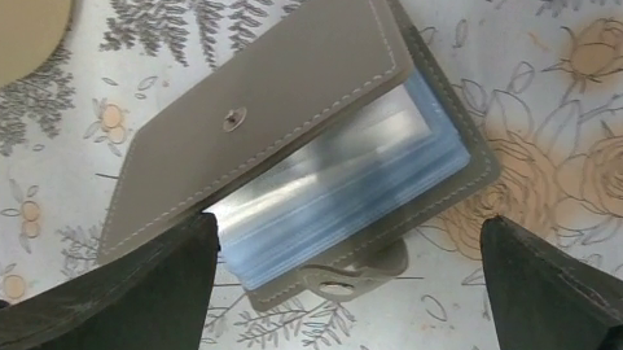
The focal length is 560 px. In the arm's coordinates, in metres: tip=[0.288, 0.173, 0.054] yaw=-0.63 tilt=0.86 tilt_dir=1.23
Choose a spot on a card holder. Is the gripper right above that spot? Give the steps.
Card holder: at (339, 53)
Spot straight below the gripper: (381, 212)
Error right in the image ~ -0.001 m
Error up in the image ~ 0.046 m
Image right, in the arm's axes = (cos(yaw), sin(yaw)) = (cos(-0.63), sin(-0.63)) = (0.808, -0.589)
Image up, in the arm's axes = (-sin(yaw), cos(yaw)) = (0.589, 0.808)
Move = error right * image right + error up * image up = -0.001 * (0.808, -0.589) + 0.046 * (0.589, 0.808) = (0.026, 0.038) m
Goal = tip + move = (0.288, 0.173) + (0.026, 0.038) = (0.314, 0.211) m
Length of the move = sqrt(0.026**2 + 0.038**2) = 0.046 m
Lined up (within 0.02 m)? 0.046 >= 0.02, so no
